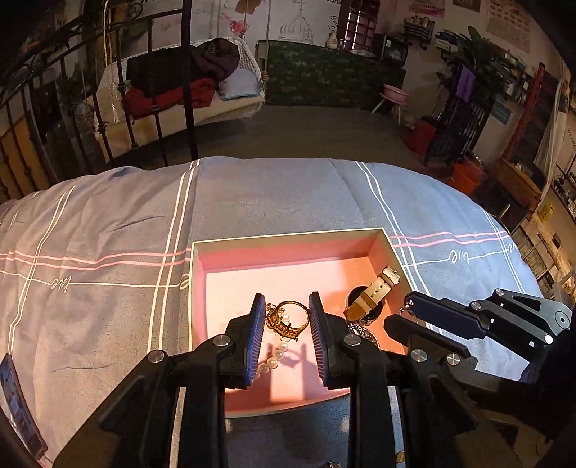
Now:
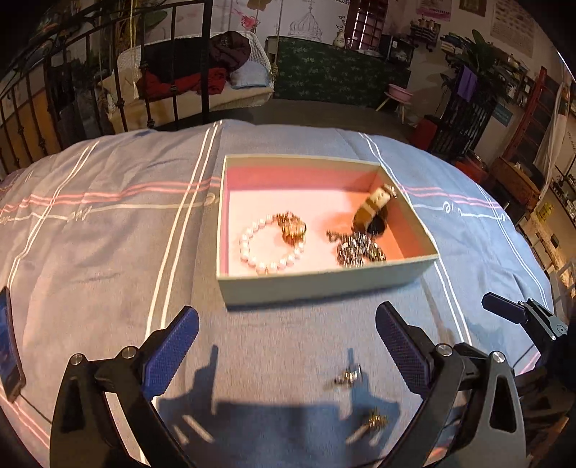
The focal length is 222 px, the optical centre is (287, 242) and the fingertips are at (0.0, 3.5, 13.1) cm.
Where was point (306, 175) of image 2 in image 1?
[292, 250]
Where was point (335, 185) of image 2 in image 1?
[327, 254]
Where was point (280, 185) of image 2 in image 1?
[263, 261]
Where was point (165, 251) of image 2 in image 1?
[147, 344]
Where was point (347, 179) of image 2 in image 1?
[341, 246]
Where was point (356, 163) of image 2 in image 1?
[353, 231]
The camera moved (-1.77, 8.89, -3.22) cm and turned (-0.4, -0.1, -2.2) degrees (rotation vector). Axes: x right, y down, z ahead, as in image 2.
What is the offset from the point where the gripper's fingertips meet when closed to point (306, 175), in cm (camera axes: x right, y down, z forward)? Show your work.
In image 1: (292, 250)
Lens distortion: small
Without the rotation = (292, 250) rotated by (0.4, 0.1, 2.2) degrees = (292, 249)
Shift in y = 249 - 175 = 74 px
Pixels from centre = 249 - 242 = 7 px
Depth = (focal length * move down - pixels from centre * move ahead) / shift = (222 * 8.89 - 7 * (-3.22)) / 74 = (1973.58 - (-22.54)) / 74 = 1996.12 / 74 = 27.0 cm
Right of the camera ≈ 2.3 cm
Down from the camera ≈ -8.4 cm
Offset = (right, down, depth) - fingertips = (2.3, -8.4, 27.0) - (0.0, 3.5, 13.1) = (2.3, -11.9, 13.9) cm
Between the fingers? no
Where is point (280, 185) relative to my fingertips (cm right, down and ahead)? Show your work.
In image 1: (263, 261)
Lens distortion: small
Without the rotation = (263, 261) rotated by (0.4, 0.1, 2.2) degrees = (263, 259)
Shift in y = 259 - 185 = 74 px
Pixels from centre = 259 - 242 = 17 px
Depth = (focal length * move down - pixels from centre * move ahead) / shift = (222 * 8.89 - 17 * (-3.22)) / 74 = (1973.58 - (-54.74)) / 74 = 2028.32 / 74 = 27.4 cm
Right of the camera ≈ -0.9 cm
Down from the camera ≈ -7.2 cm
Offset = (right, down, depth) - fingertips = (-0.9, -7.2, 27.4) - (0.0, 3.5, 13.1) = (-0.9, -10.7, 14.3) cm
Between the fingers? no
